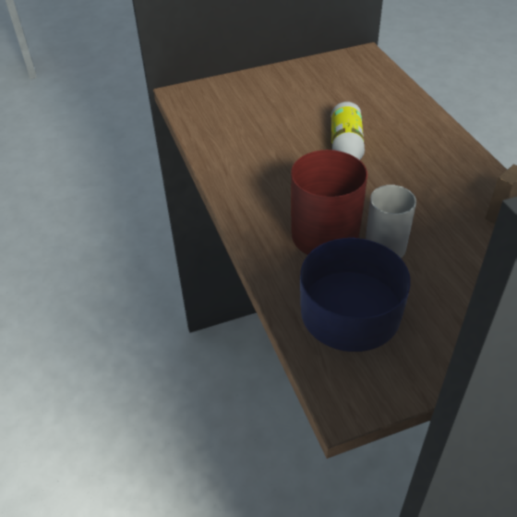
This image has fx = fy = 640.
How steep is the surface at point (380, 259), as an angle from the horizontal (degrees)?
88 degrees
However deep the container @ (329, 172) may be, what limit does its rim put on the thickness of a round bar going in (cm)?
11.3 cm
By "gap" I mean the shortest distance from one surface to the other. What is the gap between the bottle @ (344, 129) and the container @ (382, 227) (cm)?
13.8 cm
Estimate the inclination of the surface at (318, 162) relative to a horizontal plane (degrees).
90 degrees
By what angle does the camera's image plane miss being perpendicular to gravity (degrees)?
44 degrees
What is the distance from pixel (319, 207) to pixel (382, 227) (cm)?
10.4 cm
